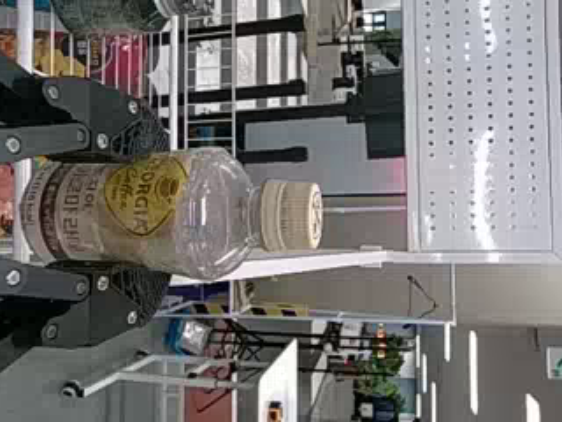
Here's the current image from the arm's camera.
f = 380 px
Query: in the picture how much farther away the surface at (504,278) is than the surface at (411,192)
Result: Roughly 146 cm
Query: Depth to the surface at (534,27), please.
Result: Roughly 47 cm
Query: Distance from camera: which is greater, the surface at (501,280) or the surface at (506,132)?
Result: The surface at (501,280)
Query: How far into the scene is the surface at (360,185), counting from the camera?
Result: Roughly 214 cm
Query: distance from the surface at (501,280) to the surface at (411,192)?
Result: Roughly 181 cm
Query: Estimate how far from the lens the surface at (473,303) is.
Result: Roughly 200 cm
